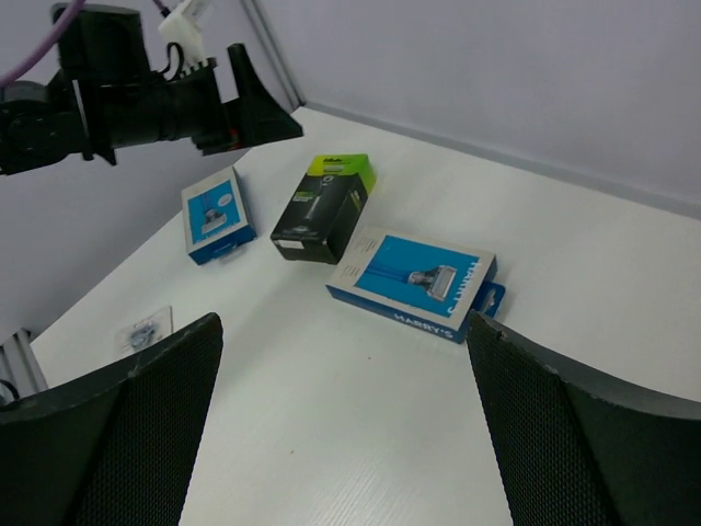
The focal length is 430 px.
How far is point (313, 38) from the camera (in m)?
0.782
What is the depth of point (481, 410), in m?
0.442
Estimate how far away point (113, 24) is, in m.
0.354
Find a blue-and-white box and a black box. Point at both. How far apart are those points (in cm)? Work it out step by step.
Blue-and-white box: at (420, 282), depth ≈ 51.9 cm
Black box: at (318, 224), depth ≈ 61.3 cm
Gap across the image ≈ 15.2 cm
Depth gap = 61.3 − 51.9 = 9.4 cm
Straight-line distance = √(gap across the image² + depth gap²) = √(15.2² + 9.4²) = 17.9 cm
